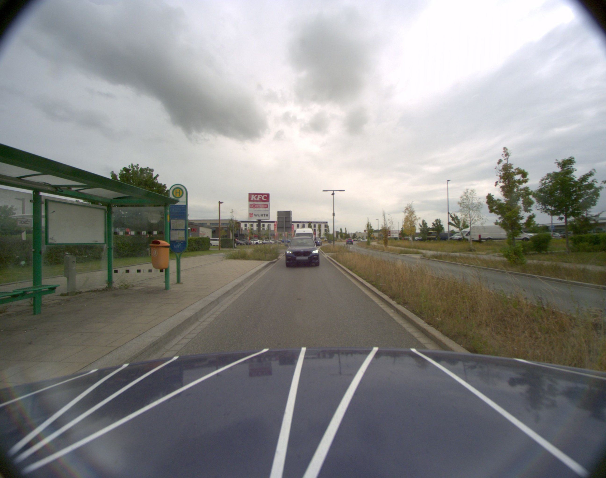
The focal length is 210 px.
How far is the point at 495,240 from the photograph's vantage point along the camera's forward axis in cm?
2906

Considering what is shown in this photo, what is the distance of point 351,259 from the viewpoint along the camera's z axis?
40.9 feet

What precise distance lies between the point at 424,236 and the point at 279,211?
31.8 m

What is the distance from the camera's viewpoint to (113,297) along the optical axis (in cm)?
531

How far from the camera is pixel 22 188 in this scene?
12.6 ft

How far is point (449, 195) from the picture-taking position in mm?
35672

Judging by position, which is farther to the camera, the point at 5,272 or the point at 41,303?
the point at 5,272

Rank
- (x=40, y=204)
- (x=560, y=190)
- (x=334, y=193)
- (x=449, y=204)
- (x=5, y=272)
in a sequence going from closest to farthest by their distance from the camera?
(x=40, y=204) < (x=5, y=272) < (x=560, y=190) < (x=334, y=193) < (x=449, y=204)

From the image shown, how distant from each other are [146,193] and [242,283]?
37.6ft

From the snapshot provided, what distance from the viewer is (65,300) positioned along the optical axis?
4.69 m

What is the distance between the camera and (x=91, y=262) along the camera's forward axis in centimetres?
1153

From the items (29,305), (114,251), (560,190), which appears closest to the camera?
(29,305)

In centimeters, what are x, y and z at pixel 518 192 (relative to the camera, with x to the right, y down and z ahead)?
(1039, -237, 1031)

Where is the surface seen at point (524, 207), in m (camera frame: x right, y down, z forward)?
(10.45, -1.63, 10.10)

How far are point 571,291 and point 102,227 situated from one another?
13812 millimetres

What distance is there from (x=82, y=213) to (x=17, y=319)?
232 centimetres

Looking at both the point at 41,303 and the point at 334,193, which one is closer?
the point at 41,303

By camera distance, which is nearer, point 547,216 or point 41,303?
point 41,303

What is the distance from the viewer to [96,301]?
195 inches

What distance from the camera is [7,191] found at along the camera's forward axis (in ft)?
11.2

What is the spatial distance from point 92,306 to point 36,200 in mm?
2345

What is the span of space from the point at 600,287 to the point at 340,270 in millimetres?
8758

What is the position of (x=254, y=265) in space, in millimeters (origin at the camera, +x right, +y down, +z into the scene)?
(-2820, 1349, 12025)
